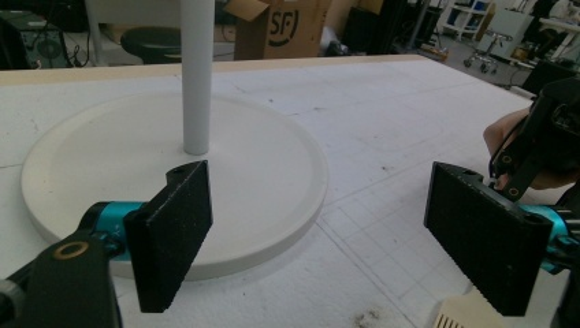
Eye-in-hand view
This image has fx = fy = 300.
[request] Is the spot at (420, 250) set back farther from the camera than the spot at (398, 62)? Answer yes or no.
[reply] No.
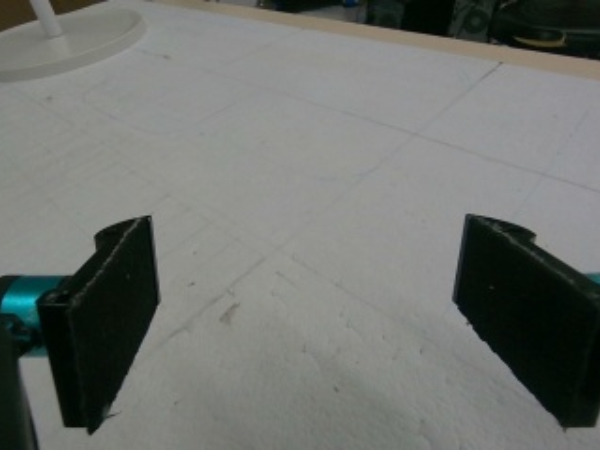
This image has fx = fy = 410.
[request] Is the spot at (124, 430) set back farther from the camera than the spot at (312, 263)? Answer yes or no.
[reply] No.
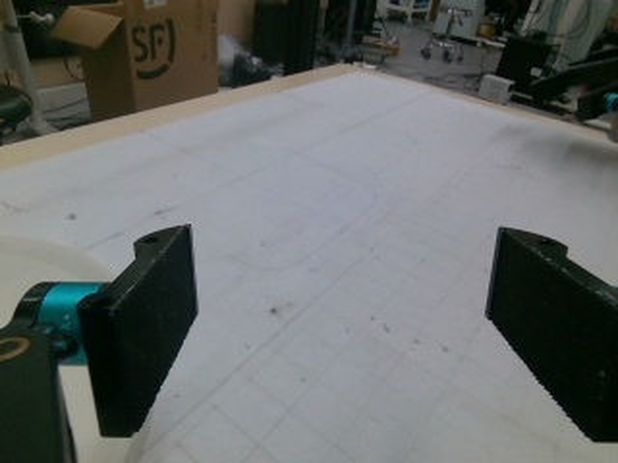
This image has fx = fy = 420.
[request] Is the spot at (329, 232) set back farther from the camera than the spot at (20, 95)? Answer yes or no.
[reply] No.
